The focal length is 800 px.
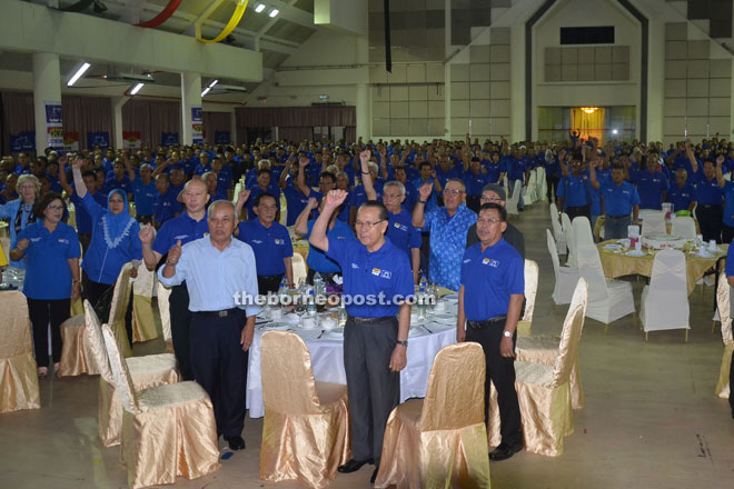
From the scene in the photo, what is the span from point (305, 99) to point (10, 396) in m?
29.4

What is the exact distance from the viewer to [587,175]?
11859mm

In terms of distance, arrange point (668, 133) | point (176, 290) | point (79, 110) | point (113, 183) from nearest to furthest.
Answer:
point (176, 290)
point (113, 183)
point (79, 110)
point (668, 133)

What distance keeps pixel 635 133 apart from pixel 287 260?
26.2m

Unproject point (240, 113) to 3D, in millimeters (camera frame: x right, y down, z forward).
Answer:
(-5538, -5733, 35062)

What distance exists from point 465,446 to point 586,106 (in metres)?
27.8

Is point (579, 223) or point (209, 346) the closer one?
point (209, 346)

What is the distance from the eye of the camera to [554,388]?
505cm

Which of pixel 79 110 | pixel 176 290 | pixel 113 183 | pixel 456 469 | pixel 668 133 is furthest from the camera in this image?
pixel 668 133

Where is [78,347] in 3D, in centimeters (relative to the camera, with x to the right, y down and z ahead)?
(-241, 86, 667)

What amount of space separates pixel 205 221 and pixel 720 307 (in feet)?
12.3

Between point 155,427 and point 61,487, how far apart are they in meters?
0.66

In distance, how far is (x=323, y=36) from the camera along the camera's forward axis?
33781 millimetres

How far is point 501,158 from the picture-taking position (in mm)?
19828

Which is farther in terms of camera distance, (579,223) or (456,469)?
(579,223)

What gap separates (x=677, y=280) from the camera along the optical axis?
7418 mm

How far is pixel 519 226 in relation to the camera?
645 inches

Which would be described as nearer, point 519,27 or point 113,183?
point 113,183

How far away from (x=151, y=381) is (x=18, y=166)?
10266 millimetres

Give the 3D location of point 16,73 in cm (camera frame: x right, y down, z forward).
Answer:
(-932, -453, 2122)

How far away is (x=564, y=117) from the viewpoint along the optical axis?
102ft

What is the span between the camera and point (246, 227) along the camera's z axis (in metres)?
6.43

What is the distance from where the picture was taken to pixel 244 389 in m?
5.09
